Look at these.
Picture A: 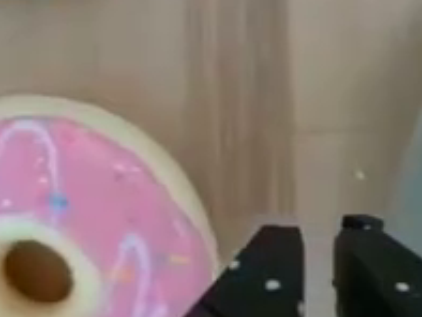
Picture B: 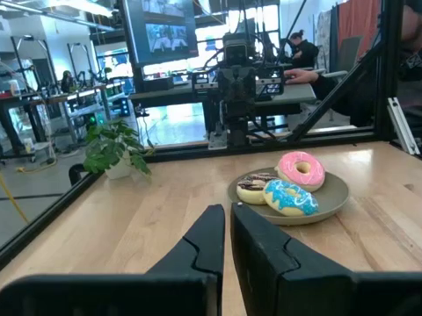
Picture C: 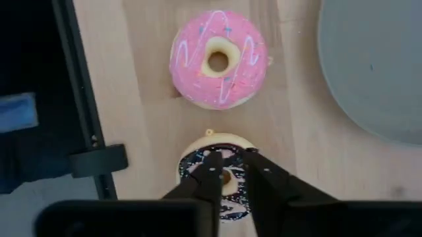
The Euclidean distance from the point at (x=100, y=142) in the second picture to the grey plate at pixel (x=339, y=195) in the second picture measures 49 cm.
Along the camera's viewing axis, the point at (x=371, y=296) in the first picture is 8 cm out.
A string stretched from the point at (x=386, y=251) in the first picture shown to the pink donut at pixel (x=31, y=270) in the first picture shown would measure 10 cm.
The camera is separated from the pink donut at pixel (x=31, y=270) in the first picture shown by 17 cm.
